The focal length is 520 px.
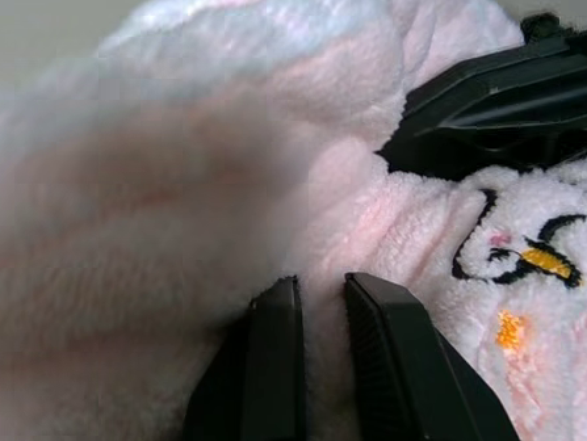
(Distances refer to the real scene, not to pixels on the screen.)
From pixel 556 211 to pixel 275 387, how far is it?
74 millimetres

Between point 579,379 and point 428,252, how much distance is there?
0.125ft

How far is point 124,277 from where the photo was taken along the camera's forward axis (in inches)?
2.81

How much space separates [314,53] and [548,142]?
66 mm

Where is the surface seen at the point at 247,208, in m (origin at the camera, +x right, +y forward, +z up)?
(-0.008, 0.089, 0.002)

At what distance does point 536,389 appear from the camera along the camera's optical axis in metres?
0.090

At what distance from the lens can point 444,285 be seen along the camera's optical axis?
99 millimetres

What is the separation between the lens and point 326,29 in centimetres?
8.8

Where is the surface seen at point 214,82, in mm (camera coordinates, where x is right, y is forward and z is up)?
(-12, 79, 21)

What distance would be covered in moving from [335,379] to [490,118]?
0.069m

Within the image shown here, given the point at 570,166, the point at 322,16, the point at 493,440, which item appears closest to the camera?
the point at 493,440

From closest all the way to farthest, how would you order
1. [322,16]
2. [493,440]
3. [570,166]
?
[493,440], [322,16], [570,166]

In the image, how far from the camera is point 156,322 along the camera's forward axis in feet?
0.244

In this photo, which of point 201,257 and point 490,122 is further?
point 490,122

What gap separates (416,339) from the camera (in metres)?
0.072

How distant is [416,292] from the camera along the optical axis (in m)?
0.101

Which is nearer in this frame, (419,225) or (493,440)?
(493,440)

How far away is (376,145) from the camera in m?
0.109

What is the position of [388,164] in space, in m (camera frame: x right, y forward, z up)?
(0.020, 0.112, 0.012)

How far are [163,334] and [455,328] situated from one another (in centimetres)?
5.0

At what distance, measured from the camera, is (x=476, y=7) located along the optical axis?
0.439 feet

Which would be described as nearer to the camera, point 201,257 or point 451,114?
point 201,257

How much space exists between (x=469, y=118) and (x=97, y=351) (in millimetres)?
90
